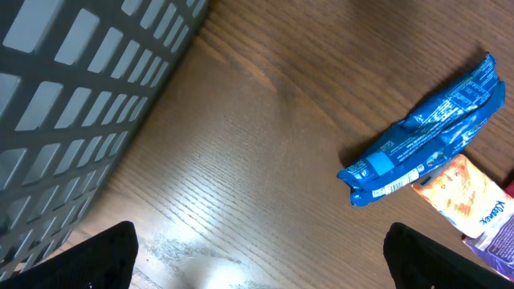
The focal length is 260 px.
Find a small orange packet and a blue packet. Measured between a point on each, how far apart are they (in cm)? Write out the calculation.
Small orange packet: at (461, 193), depth ~ 25.1 cm
Blue packet: at (425, 137), depth ~ 25.5 cm
Difference in the image plane ~ 6.3 cm
Depth difference = 25.5 - 25.1 = 0.4 cm
Distance = sqrt(difference in the image plane**2 + depth difference**2) = sqrt(6.3**2 + 0.4**2) = 6.3 cm
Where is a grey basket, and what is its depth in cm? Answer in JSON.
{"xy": [72, 104], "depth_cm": 14.3}
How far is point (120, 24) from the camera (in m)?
0.142
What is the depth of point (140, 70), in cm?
19.7
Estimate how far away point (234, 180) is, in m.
0.289
